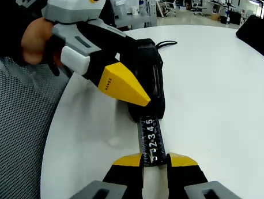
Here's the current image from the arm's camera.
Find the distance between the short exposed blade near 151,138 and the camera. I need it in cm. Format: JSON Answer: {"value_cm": 12.5}
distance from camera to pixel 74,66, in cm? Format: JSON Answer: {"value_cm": 10.5}
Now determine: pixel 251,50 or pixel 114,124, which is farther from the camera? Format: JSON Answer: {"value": "pixel 251,50"}
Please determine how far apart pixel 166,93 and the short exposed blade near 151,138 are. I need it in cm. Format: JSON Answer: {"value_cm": 8.4}
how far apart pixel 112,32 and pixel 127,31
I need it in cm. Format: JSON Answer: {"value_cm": 33.1}
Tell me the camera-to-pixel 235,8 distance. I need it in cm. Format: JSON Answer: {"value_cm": 247.3}
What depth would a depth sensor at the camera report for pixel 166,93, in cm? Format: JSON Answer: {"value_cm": 18.3}
